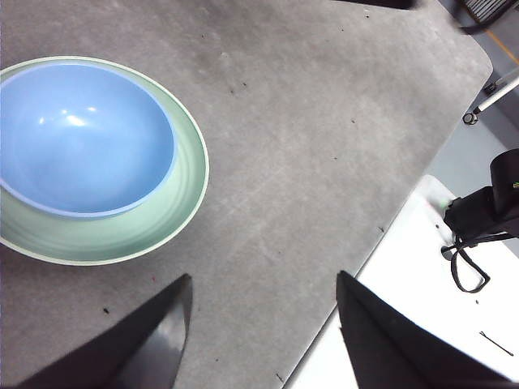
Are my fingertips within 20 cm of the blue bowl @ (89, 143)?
No
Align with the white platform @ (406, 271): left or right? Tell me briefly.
Right, as far as I can tell.
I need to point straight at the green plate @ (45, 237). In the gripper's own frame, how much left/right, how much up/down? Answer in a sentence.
It's 16.1 cm left and 5.2 cm down in the gripper's frame.
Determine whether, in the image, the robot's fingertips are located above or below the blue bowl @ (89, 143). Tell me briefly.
In the image, the robot's fingertips are below the blue bowl @ (89, 143).
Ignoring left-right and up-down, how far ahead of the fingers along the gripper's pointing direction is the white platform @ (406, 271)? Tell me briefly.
Estimated 28.1 cm.
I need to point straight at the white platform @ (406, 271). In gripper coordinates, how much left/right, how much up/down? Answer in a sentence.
It's 16.9 cm right and 17.1 cm down in the gripper's frame.
